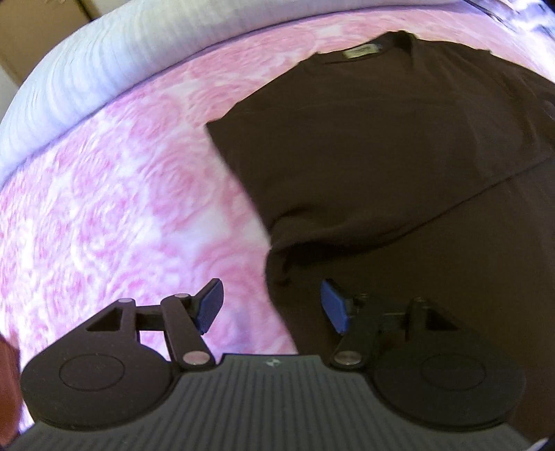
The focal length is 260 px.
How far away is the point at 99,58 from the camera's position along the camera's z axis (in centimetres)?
30.5

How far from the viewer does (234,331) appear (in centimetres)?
19.8

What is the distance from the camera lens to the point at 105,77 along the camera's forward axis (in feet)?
1.064

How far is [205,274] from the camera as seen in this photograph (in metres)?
0.223

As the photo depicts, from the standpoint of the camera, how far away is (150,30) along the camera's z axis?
0.308 metres

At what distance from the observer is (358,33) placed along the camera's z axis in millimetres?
336

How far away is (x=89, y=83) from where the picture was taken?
0.319 meters

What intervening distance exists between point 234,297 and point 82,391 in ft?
0.564

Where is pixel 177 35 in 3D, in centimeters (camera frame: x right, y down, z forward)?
(-16.8, -32.3, 32.3)

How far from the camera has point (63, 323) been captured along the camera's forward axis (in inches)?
9.30

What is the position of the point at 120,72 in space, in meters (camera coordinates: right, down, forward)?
(-0.272, -0.271, 0.329)

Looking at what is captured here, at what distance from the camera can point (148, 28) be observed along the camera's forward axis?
12.04 inches

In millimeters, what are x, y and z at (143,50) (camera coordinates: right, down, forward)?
(-229, -303, 320)

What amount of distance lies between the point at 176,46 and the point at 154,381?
46.9 cm
